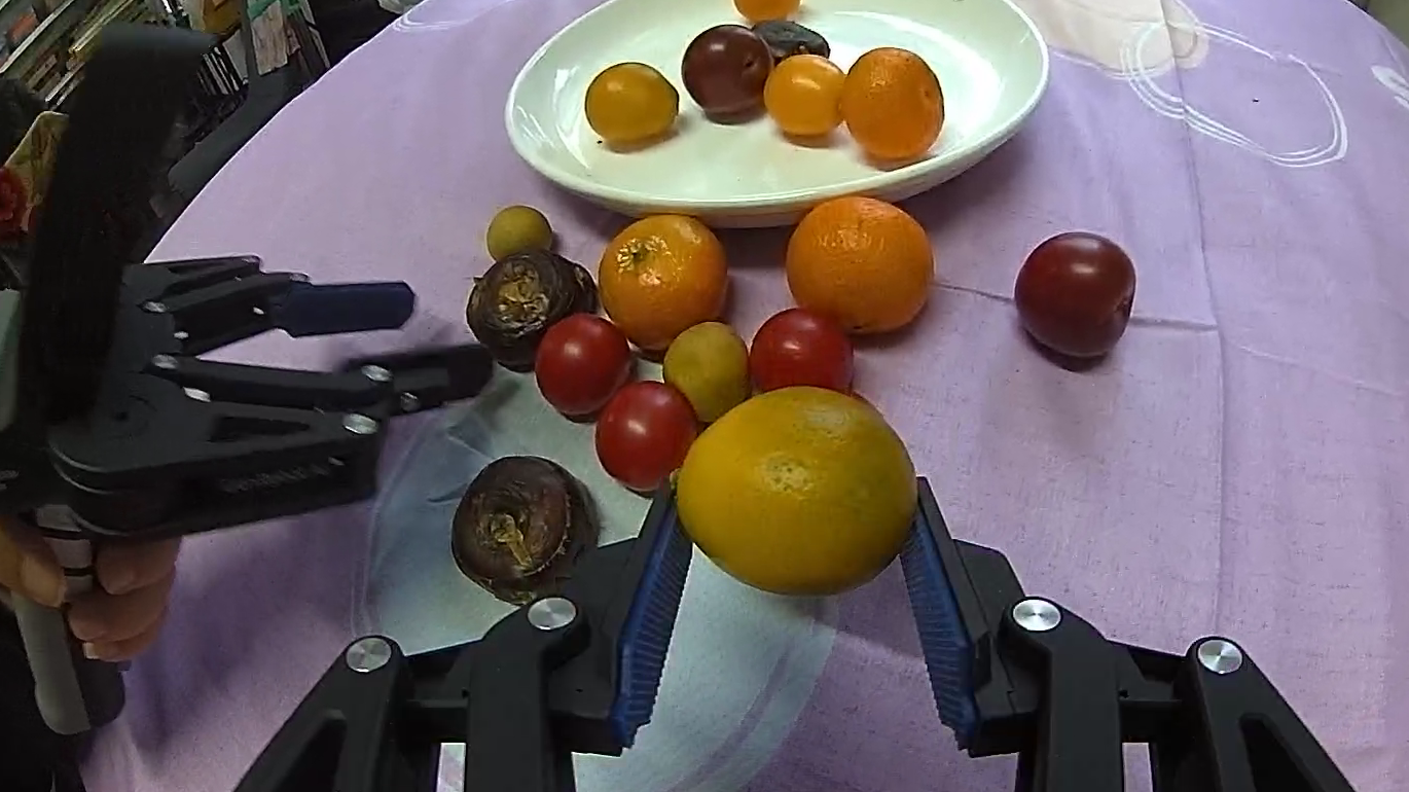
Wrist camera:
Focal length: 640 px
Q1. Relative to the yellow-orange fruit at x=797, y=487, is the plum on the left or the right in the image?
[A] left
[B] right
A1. B

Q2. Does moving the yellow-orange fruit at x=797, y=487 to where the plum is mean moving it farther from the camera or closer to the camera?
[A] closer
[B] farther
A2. B

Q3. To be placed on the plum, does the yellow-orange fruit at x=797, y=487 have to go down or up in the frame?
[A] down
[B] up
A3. B

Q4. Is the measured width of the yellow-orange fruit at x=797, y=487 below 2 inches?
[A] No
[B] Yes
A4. B

